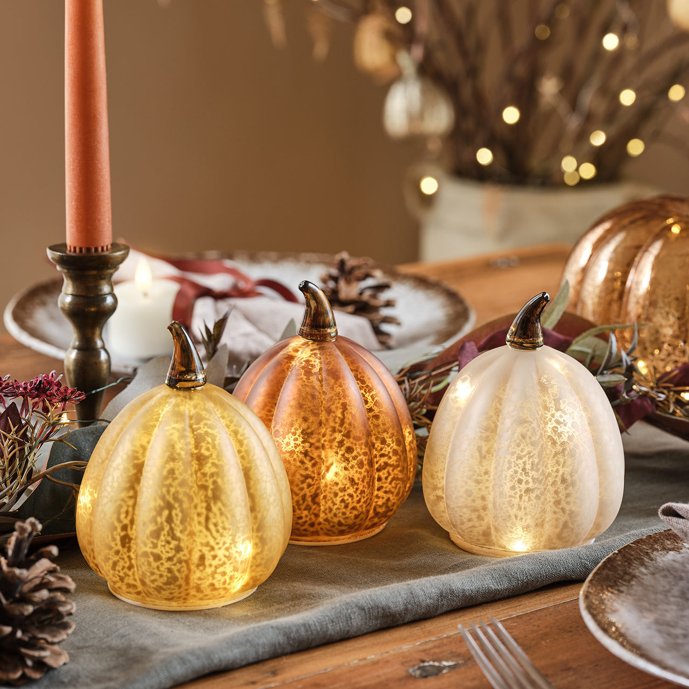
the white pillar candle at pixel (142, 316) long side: 0.072 m
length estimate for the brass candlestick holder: 0.096 m
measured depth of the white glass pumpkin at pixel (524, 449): 0.636 m
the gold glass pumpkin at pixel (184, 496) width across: 0.098 m
